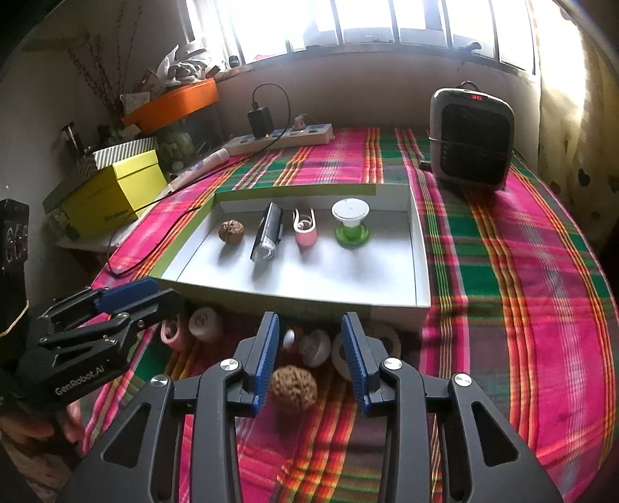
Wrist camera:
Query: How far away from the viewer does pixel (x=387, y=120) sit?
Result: 19.9 in
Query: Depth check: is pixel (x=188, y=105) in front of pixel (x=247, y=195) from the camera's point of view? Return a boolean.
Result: false
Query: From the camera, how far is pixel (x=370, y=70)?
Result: 16.8 in
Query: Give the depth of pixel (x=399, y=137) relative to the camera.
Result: 16.7 in
